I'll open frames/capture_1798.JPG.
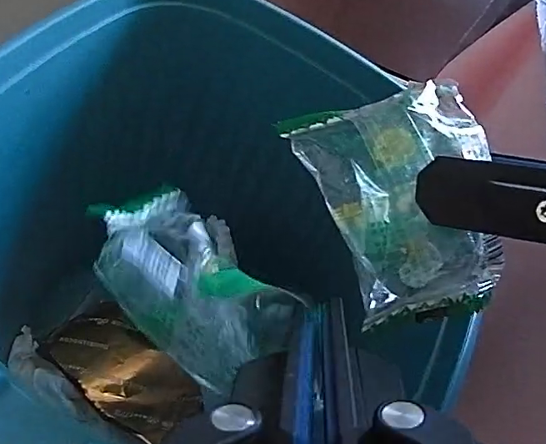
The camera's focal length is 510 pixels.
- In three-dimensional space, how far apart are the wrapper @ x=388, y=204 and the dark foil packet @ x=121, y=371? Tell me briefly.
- 18.6 cm or so.
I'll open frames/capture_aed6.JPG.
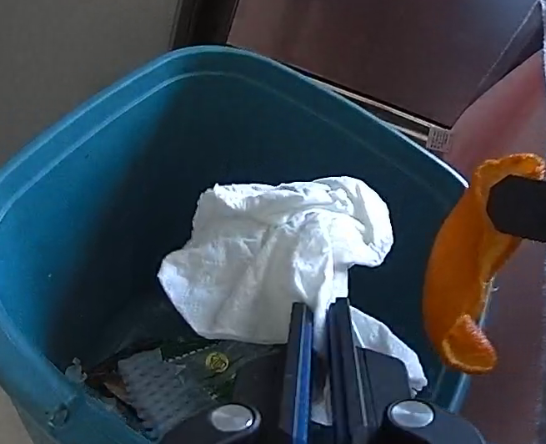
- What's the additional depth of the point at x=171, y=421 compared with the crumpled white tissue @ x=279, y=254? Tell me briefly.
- Roughly 13.7 cm.
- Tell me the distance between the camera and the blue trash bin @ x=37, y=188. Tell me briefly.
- About 18.9 cm from the camera.
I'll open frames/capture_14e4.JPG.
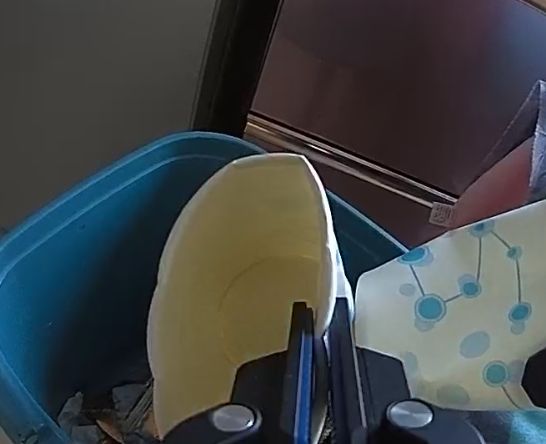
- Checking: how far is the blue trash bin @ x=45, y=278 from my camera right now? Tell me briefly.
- Roughly 24.2 cm.
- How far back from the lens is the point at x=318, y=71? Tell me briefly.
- Close to 61.3 cm.
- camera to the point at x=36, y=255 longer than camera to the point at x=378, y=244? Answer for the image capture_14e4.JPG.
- no
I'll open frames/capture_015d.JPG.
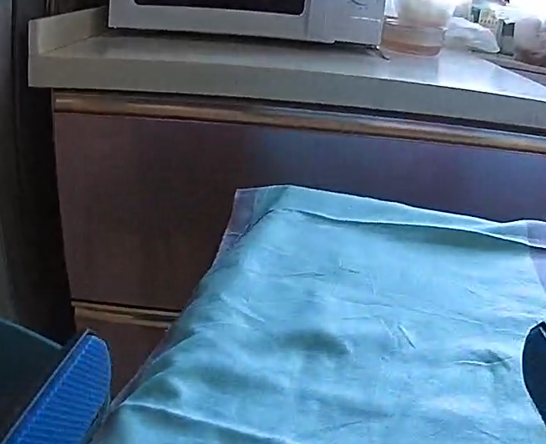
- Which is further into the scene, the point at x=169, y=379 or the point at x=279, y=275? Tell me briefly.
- The point at x=279, y=275, by depth.
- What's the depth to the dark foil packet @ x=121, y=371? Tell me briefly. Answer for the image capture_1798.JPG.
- 26.1 cm.
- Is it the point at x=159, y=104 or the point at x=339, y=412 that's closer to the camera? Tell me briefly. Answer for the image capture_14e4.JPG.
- Going with the point at x=339, y=412.
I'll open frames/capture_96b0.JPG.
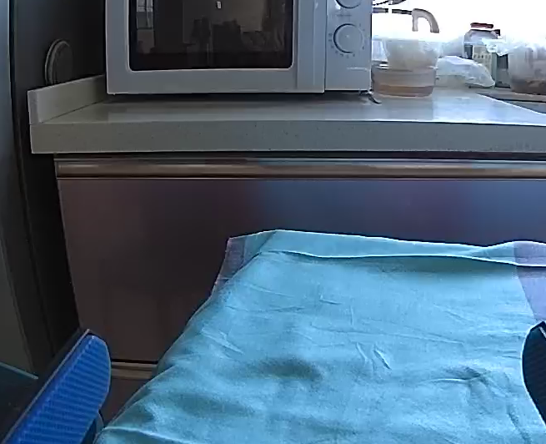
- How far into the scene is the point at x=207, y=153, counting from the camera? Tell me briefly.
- I'd estimate 64.7 cm.
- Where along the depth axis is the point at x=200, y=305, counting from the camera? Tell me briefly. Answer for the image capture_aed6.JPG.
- 14.4 cm from the camera.
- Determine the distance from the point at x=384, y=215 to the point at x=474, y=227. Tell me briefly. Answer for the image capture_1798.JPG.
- That's roughly 2.8 cm.
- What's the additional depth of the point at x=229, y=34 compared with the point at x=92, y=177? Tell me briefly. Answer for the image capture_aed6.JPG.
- Estimated 39.5 cm.
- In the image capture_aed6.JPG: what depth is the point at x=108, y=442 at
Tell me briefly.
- I'd estimate 13.2 cm.
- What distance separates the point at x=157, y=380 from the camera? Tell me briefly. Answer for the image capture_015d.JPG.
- Estimated at 24.4 cm.
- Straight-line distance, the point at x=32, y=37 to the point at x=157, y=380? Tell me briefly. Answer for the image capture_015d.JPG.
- Somewhere around 50.3 cm.
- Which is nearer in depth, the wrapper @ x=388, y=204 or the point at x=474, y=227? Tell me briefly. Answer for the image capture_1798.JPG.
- The point at x=474, y=227, I think.
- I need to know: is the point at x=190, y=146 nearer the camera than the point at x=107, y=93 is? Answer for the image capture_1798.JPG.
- no
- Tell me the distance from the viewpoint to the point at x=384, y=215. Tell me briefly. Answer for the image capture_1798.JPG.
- The point at x=384, y=215 sits about 14.2 cm away.
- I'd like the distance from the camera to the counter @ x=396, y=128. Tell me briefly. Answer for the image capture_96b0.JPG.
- Somewhere near 63.5 cm.
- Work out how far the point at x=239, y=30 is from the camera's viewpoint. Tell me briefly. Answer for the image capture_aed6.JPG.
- The point at x=239, y=30 sits about 61.4 cm away.
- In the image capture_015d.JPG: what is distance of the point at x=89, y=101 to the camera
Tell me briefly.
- The depth is 61.0 cm.
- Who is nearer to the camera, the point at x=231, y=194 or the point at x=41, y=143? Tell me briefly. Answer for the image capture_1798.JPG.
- I'd say the point at x=41, y=143.
